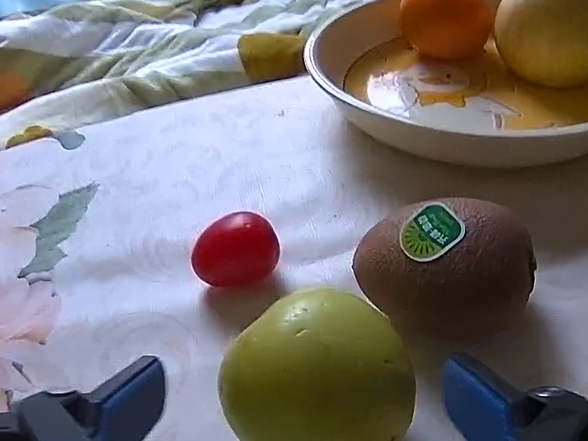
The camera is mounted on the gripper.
1. If this camera image were flipped horizontally once, which side of the kiwi at 466,290 would the green fruit at 318,379 be on: left or right?
(A) left
(B) right
B
2. From the viewpoint of someone looking back toward the camera, is the kiwi at 466,290 left of the green fruit at 318,379?
(A) yes
(B) no
A
